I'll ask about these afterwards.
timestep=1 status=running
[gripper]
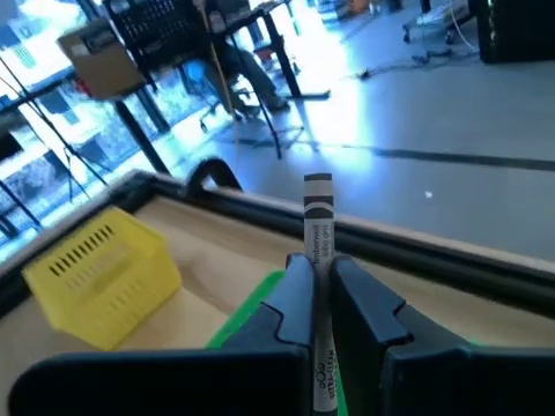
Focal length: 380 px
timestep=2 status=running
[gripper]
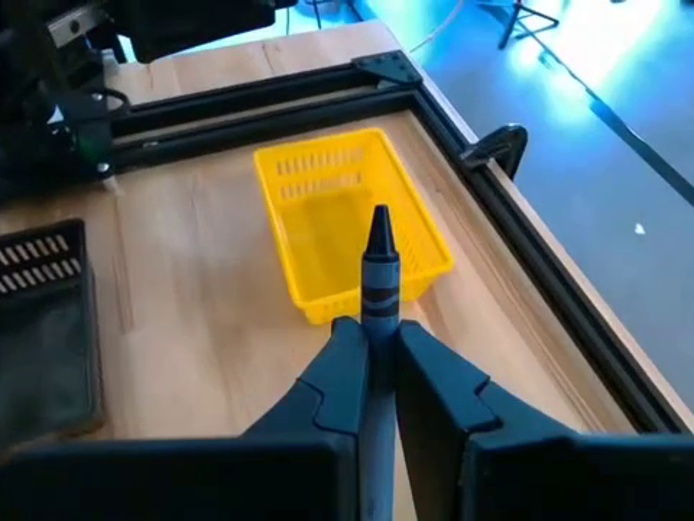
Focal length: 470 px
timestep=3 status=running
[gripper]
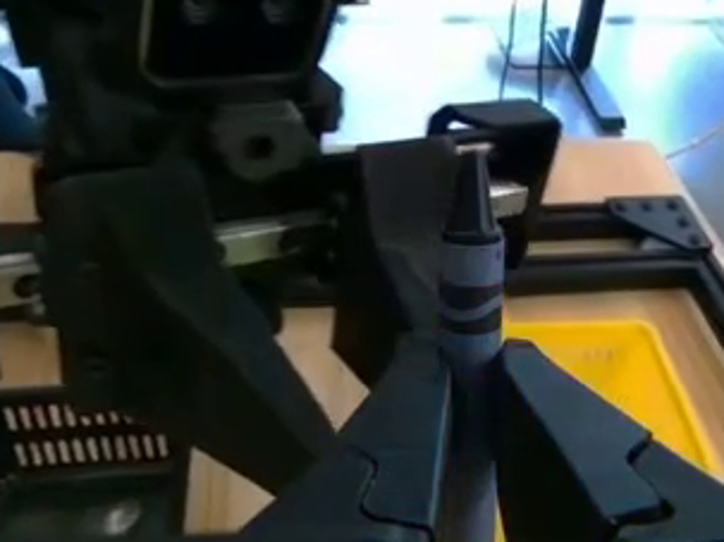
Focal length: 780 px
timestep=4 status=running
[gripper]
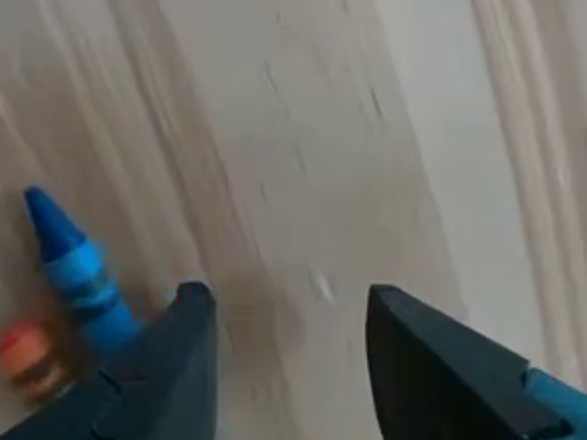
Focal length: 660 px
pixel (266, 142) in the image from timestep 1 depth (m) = 2.78
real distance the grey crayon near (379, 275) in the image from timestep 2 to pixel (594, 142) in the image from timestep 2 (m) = 2.00
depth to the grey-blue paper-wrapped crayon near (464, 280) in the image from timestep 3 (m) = 0.10
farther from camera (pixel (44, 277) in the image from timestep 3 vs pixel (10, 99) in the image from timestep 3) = pixel (10, 99) in the image from timestep 3
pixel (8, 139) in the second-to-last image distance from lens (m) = 1.10
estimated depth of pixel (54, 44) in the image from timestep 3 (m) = 0.23
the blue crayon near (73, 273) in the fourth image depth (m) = 0.10
